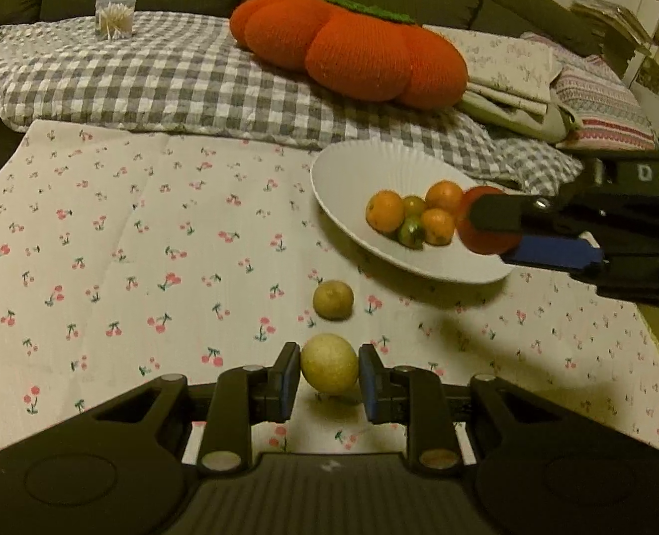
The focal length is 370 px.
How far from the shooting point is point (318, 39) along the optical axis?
1.227ft

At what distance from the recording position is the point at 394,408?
0.099 metres

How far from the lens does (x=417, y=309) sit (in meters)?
0.288

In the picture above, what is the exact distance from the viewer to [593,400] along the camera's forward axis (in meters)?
0.260

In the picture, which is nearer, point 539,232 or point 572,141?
point 539,232

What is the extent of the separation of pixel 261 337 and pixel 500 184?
405mm

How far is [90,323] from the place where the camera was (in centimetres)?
20.3

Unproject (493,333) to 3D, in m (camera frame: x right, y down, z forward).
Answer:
(0.139, 0.056, 0.291)

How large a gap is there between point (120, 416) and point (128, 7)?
64.3cm

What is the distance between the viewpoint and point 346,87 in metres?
0.402

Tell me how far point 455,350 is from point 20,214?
0.385 metres

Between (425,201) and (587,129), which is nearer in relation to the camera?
(425,201)

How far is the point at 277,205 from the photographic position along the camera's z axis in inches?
12.84

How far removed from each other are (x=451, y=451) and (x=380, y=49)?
1.430 ft

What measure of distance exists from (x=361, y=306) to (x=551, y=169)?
483 mm

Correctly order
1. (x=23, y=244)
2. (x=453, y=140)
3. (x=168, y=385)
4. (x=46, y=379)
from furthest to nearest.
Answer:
(x=453, y=140) → (x=23, y=244) → (x=46, y=379) → (x=168, y=385)

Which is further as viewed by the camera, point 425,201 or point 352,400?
point 425,201

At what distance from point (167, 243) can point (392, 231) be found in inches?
7.71

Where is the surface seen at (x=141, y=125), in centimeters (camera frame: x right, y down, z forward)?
(-21.4, -16.1, 36.0)

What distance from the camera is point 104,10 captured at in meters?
0.398

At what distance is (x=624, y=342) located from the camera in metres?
0.331

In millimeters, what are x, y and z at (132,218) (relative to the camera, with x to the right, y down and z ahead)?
(-165, -40, 277)

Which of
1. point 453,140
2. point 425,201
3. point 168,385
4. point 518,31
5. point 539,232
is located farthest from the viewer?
point 518,31
